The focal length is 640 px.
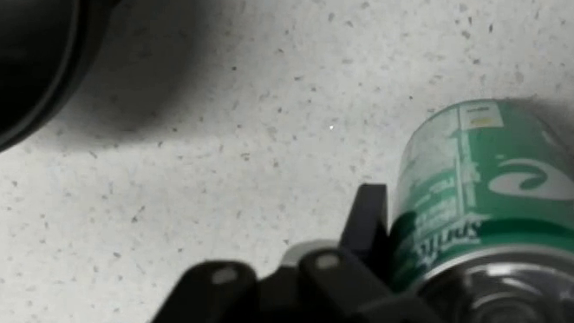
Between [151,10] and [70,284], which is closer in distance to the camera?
[151,10]

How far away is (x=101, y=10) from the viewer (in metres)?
0.178

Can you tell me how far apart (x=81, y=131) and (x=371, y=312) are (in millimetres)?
186

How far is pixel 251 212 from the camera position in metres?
0.255

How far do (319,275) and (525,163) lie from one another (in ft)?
0.199

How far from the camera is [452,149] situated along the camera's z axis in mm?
163

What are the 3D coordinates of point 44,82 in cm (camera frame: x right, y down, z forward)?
(-7.8, -2.6, 22.0)

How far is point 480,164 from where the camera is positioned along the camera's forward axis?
5.79 inches

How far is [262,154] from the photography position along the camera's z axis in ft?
0.802

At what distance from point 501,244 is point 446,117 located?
85 mm

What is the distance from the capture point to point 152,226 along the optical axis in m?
0.267

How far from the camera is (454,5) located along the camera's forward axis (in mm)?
206

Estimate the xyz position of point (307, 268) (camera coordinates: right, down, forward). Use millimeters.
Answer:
(4, 20, 122)

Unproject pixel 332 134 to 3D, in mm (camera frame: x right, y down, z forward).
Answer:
(17, -10, 234)

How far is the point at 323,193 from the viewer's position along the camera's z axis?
0.244m

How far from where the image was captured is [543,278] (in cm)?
11.6

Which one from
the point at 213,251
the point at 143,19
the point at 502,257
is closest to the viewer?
the point at 502,257

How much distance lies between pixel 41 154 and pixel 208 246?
0.241 ft

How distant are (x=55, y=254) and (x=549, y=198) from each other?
0.216m

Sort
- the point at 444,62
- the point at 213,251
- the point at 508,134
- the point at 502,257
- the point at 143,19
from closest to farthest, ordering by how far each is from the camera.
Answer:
the point at 502,257 < the point at 508,134 < the point at 444,62 < the point at 143,19 < the point at 213,251

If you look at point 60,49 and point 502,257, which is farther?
point 60,49

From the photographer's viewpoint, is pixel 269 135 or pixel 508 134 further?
pixel 269 135

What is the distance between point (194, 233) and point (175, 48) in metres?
0.075
